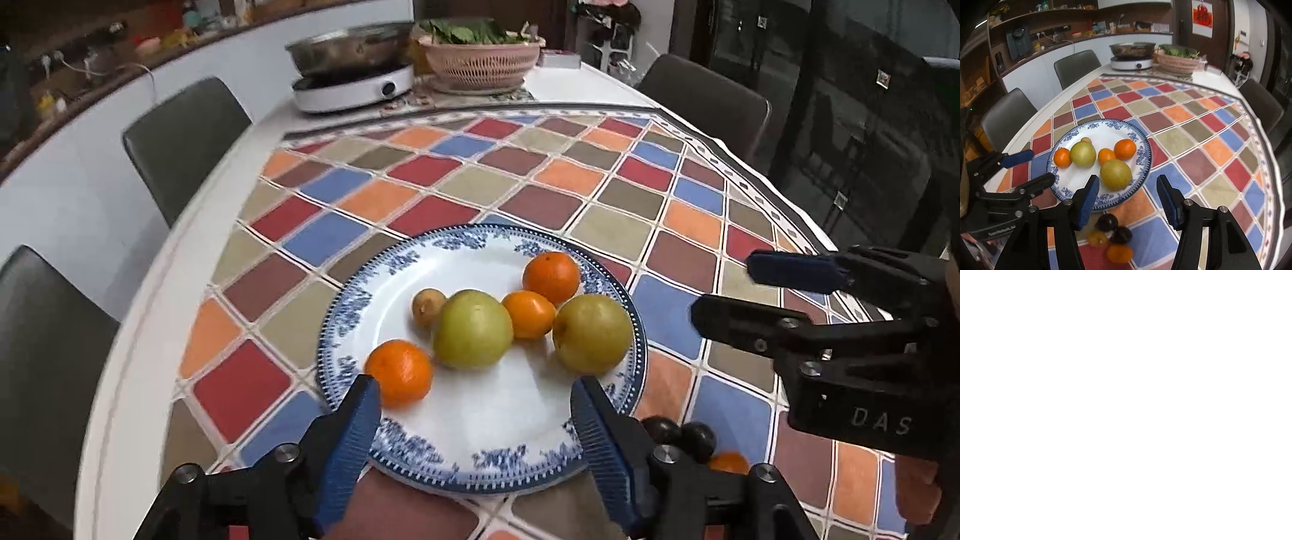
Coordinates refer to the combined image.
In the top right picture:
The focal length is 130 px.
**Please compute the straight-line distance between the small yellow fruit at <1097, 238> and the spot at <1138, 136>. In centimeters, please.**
Approx. 20.3 cm

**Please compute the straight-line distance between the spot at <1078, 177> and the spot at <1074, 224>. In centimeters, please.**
Approx. 17.1 cm

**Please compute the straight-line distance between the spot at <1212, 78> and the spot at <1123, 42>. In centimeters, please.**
Approx. 143.4 cm

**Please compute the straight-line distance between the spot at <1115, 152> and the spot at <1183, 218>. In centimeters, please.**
Approx. 17.7 cm

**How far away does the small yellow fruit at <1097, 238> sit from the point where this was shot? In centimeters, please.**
Approx. 13.4 cm

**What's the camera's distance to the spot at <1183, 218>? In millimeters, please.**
Approx. 65 mm

